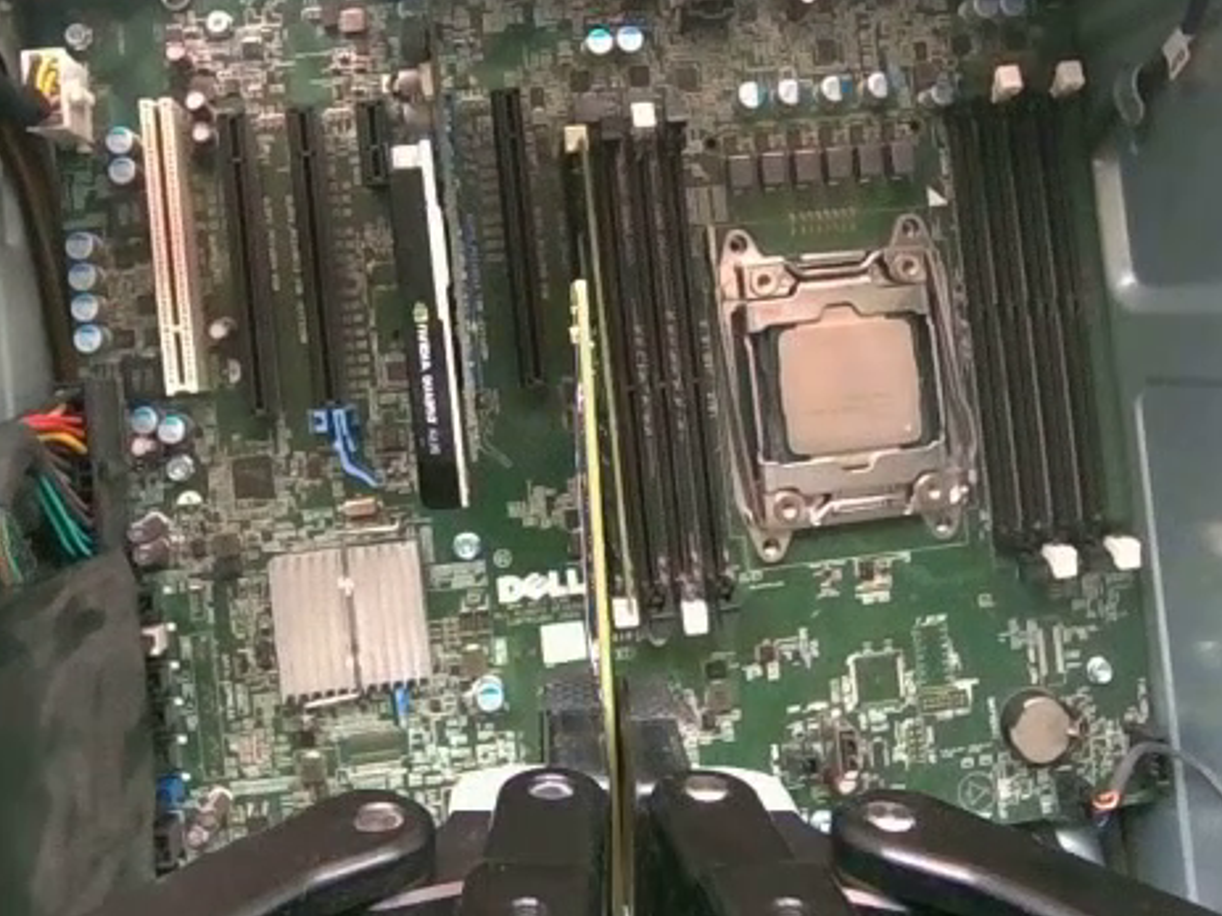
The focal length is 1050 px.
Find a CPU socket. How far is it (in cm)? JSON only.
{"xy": [848, 421], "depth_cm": 32.0}
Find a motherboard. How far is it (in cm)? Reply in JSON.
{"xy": [737, 336], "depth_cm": 32.4}
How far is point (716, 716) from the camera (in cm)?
32.2
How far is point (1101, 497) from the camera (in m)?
0.330
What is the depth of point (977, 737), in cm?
32.7
